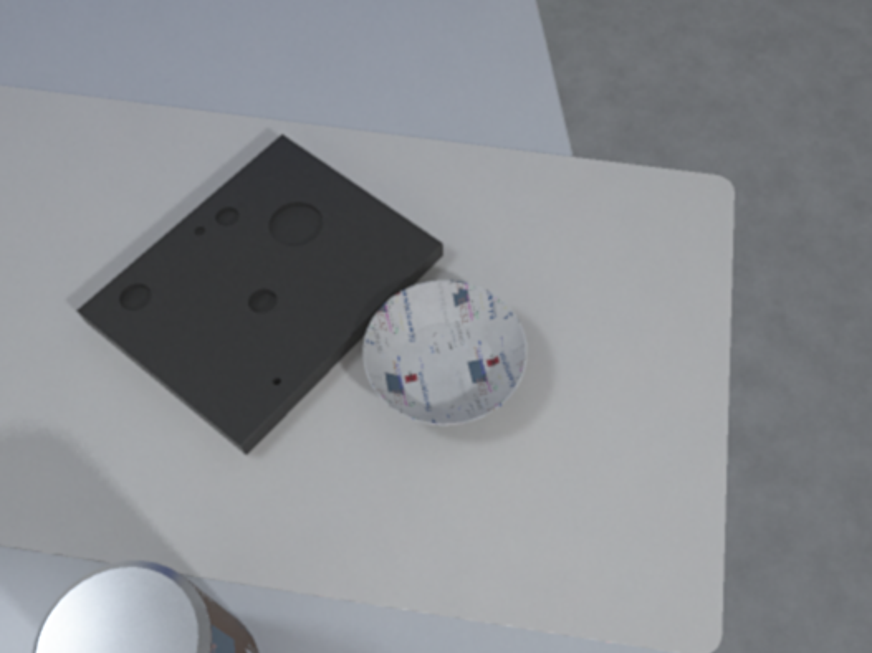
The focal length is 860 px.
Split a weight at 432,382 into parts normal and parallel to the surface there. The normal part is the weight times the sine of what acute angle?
About 90°.

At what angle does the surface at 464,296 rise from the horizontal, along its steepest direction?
About 46°.

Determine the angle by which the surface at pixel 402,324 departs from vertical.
About 46°.

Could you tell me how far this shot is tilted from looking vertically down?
About 30°.

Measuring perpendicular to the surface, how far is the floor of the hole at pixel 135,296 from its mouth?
About 0.5 cm.

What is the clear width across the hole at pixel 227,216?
About 1.6 cm.

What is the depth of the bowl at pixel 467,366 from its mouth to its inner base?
About 1.8 cm.

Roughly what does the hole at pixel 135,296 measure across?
About 2.0 cm.

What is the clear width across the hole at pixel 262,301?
About 1.8 cm.

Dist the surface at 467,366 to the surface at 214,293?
About 16.5 cm.

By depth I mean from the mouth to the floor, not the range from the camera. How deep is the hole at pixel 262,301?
About 0.7 cm.

